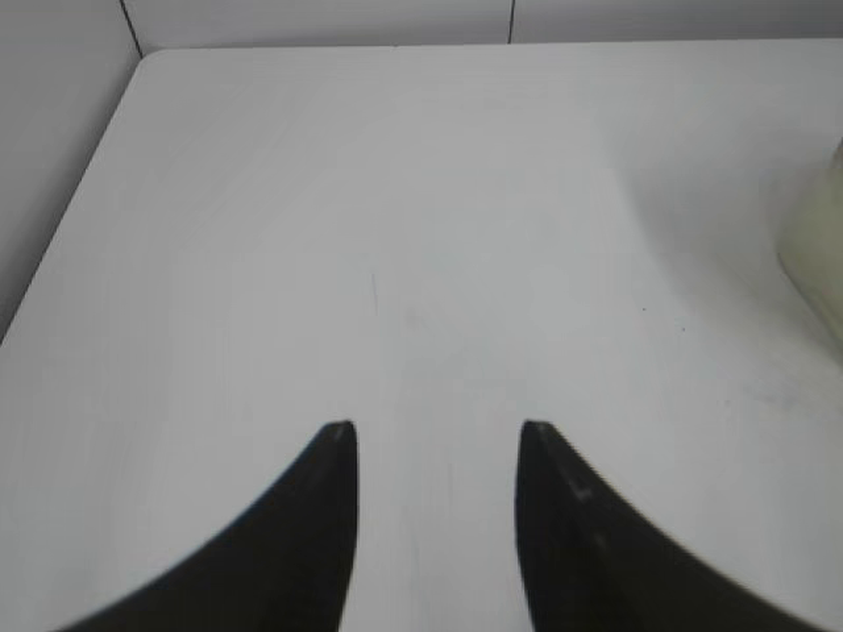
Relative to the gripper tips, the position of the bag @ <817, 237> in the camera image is higher.
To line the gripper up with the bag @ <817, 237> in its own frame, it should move 238 millimeters to the right and 35 millimeters down.
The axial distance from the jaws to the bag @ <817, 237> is 289 millimeters.
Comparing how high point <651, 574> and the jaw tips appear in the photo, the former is lower.
